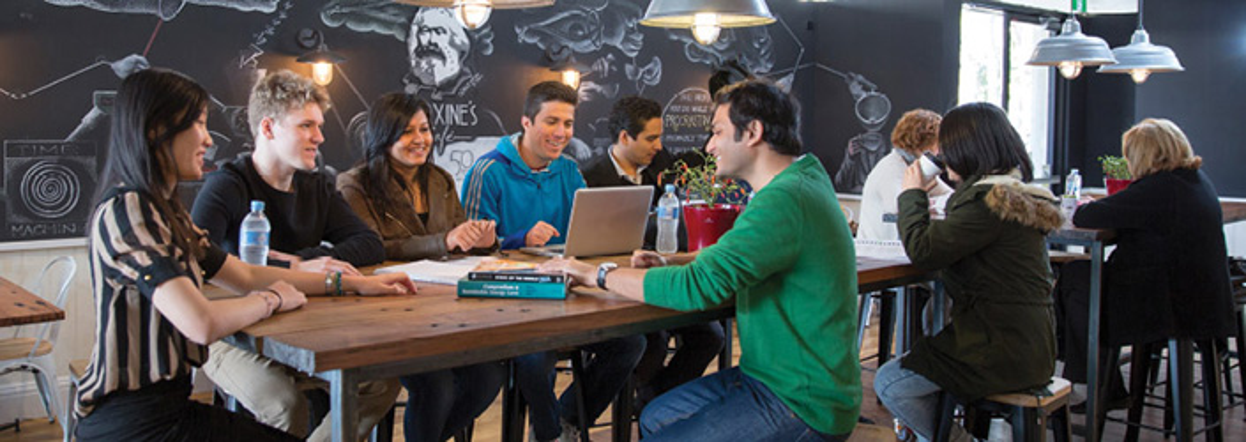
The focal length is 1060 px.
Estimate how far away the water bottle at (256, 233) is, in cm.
259.8
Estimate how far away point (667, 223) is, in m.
3.183
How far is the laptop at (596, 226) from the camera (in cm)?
306.7
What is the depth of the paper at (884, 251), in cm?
328.9
